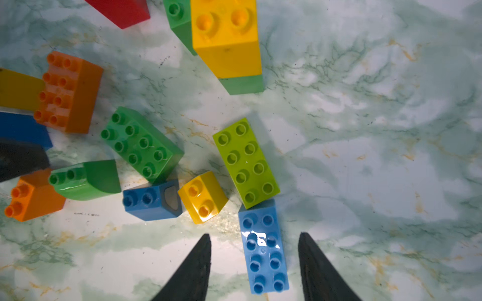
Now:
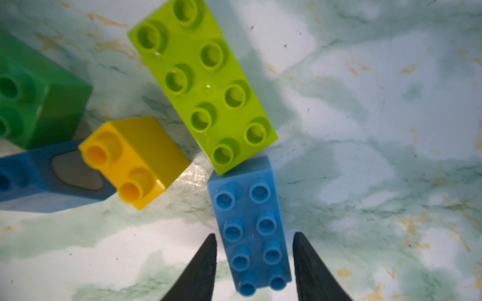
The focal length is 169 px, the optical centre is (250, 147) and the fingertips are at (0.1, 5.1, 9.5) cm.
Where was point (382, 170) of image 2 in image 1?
[351, 219]
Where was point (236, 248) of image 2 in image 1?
[252, 257]
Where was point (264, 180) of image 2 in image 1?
[270, 213]
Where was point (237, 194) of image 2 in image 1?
[254, 220]
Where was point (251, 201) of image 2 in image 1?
[262, 225]
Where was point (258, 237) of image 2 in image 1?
[266, 250]
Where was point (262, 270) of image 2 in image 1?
[268, 275]
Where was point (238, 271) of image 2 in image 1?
[252, 273]
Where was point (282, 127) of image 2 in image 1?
[284, 184]
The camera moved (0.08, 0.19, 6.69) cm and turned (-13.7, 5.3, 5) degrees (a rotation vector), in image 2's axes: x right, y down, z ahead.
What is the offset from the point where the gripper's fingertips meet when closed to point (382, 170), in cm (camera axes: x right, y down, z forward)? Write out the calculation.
In image 1: (351, 219)
Lens distortion: small
Without the rotation = (351, 219) rotated by (13.7, -5.3, -5) degrees = (329, 165)
Shift in x = 329 - 382 = -53 px
Pixels from centre = 329 - 250 = 79 px
Depth = (focal length × move right - pixels from centre × move ahead) / shift = (169 × 0.08 - 79 × 6.69) / (-53) = (13.52 - 528.51) / (-53) = -514.99 / (-53) = 9.7 cm
Right of the camera = (x - centre x) × depth / focal length = (382 - 250) × 9.7 / 169 = 7.6 cm
Down from the camera = (y - centre y) × depth / focal length = (170 - 147) × 9.7 / 169 = 1.3 cm
From the fingertips = (right, down, depth) - fingertips = (7.6, 1.3, 9.7) - (0.1, 5.1, 9.5) = (7.5, -3.8, 0.2) cm
Between the fingers? no
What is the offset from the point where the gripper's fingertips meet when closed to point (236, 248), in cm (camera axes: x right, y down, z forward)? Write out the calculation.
In image 1: (252, 257)
Lens distortion: small, but non-square pixels can throw off triangulation
Depth ≈ 8.1 cm
Right of the camera ≈ -0.7 cm
Down from the camera ≈ 4.6 cm
From the fingertips = (right, down, depth) - fingertips = (-0.7, 4.6, 8.1) - (0.1, 5.1, 9.5) = (-0.8, -0.5, -1.4) cm
Between the fingers? maybe
